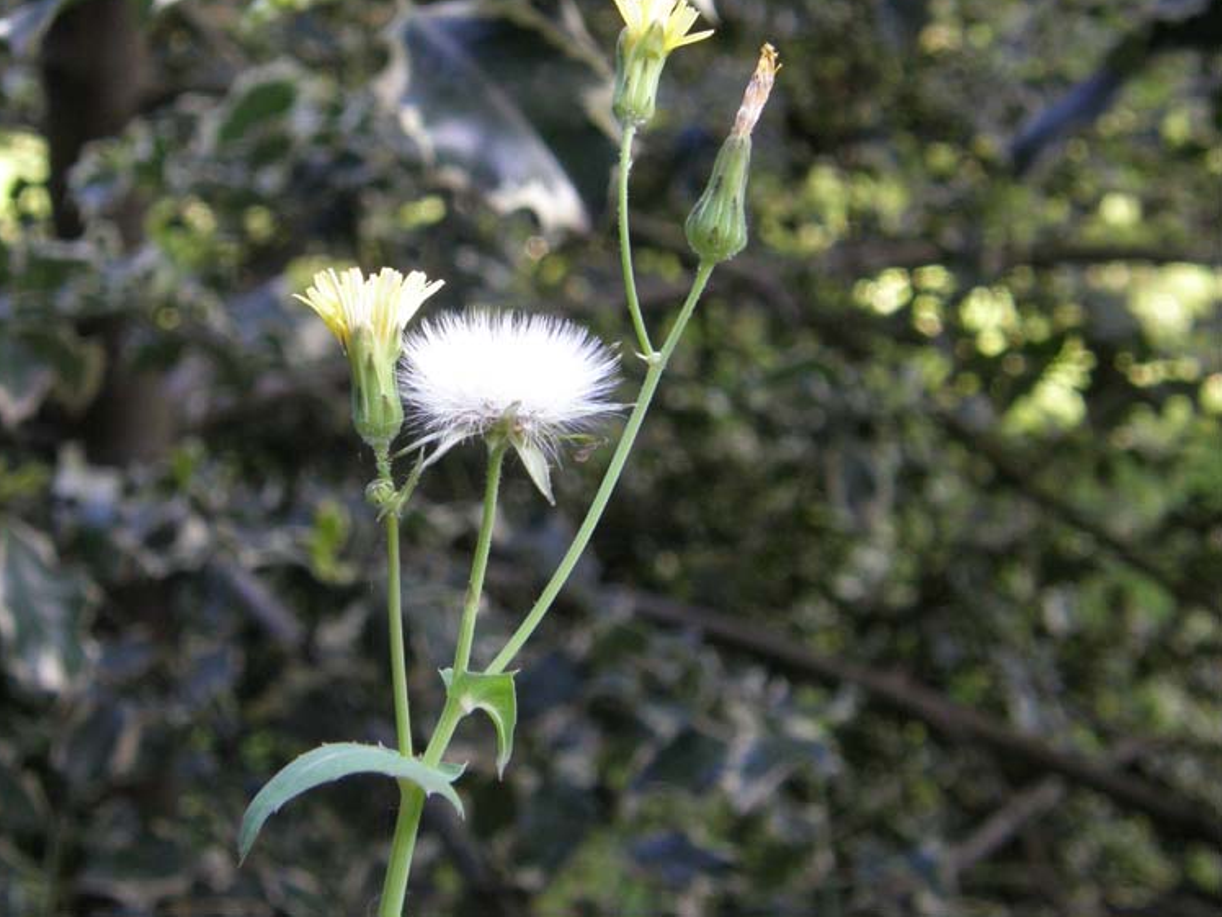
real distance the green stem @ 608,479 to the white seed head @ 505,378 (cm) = 2.6
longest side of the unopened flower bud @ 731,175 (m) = 0.023
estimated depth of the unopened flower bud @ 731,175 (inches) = 9.4
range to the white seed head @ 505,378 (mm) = 242
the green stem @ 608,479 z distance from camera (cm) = 22.0
